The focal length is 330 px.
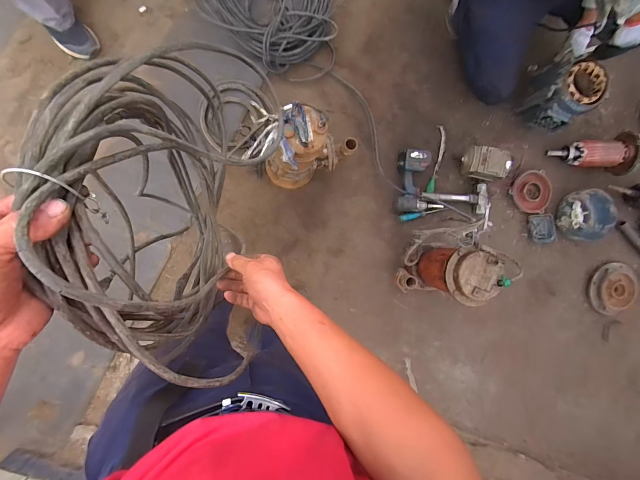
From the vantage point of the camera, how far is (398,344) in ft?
4.533

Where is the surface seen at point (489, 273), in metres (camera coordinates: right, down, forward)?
(0.499, 0.099, 0.974)

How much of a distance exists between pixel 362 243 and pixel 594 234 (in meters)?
1.061

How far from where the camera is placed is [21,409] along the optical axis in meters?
1.136

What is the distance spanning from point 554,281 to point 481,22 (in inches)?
42.95

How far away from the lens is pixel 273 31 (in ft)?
3.643

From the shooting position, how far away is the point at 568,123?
129.2 cm

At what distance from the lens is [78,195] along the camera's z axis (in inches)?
10.71

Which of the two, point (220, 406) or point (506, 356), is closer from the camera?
point (220, 406)

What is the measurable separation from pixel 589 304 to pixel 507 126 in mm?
895

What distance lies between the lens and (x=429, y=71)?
140.9cm

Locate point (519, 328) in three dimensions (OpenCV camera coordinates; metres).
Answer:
(0.879, 0.392, 1.461)

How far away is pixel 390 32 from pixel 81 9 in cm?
113.8

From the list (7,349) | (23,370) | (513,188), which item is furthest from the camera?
(513,188)

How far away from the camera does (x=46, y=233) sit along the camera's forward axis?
244 millimetres

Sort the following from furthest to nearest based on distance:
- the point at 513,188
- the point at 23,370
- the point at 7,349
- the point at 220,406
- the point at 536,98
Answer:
1. the point at 513,188
2. the point at 536,98
3. the point at 23,370
4. the point at 220,406
5. the point at 7,349

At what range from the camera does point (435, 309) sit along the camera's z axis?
1382 millimetres

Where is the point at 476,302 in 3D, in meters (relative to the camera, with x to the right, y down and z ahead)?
(0.484, 0.193, 1.021)

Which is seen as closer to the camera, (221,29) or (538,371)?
(221,29)

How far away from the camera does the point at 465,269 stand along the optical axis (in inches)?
38.54

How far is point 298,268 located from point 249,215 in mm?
268

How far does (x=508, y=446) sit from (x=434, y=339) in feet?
1.770
